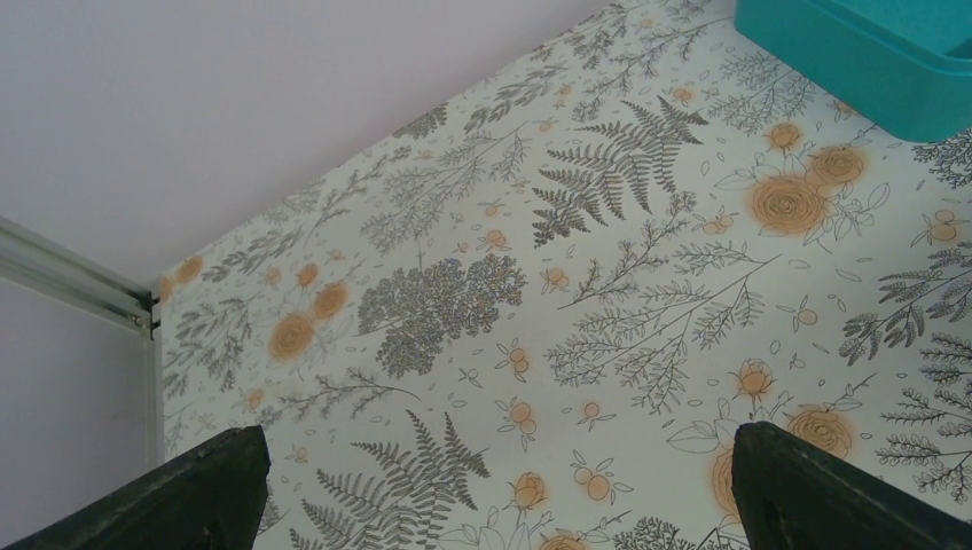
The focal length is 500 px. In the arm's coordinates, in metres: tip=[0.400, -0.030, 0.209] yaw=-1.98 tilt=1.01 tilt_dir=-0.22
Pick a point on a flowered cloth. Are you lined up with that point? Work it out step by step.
Flowered cloth: pixel (641, 287)
Going straight down, the gripper lands at: (614, 529)
Offset right in the picture ≈ 0.035 m
Offset up in the picture ≈ 0.137 m
Picture right, in the arm's axes = (cos(yaw), sin(yaw)) = (cos(-1.98), sin(-1.98)) = (-0.398, -0.917)
Picture up, in the arm's axes = (-sin(yaw), cos(yaw)) = (0.917, -0.398)
Move = offset right × picture right + offset up × picture up = 0.035 × (-0.398, -0.917) + 0.137 × (0.917, -0.398) = (0.112, -0.087) m
Target = tip + move = (0.400, -0.030) + (0.112, -0.087) = (0.512, -0.117) m
Length of the move = √(0.112² + (-0.087)²) = 0.142 m
Lined up (within 0.02 m)? 0.142 ≥ 0.02, so no
